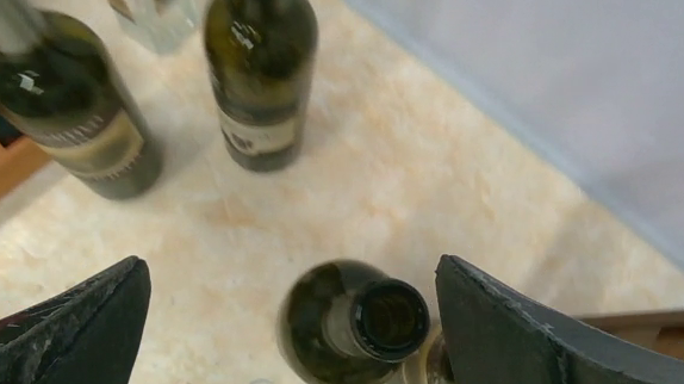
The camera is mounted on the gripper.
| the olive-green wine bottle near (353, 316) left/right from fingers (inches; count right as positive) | 0.8 |
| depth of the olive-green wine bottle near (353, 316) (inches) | 7.2 |
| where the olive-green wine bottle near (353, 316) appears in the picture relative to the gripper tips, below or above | below |
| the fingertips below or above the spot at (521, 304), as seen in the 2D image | above |
